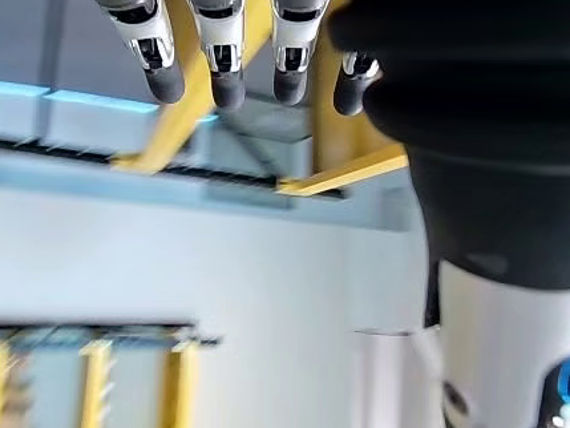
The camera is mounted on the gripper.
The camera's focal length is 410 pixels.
which one closer to camera, point [24, 318] or point [540, 347]?
Answer:
point [540, 347]
Check the photo: how much farther is point [209, 412] than point [385, 24]?
Answer:
~1.6 m
What distance separates point [5, 263] from the camera?
Answer:
~1.5 m
What is the depth value of point [275, 372]?
Answer:
~1.9 m
How far apart are point [5, 263] and point [275, 372] in real space, point to point?
Answer:
~1.2 m
Does point [465, 254] sit beyond the 0.05 m mark from the camera? (yes/no)
Answer:
yes
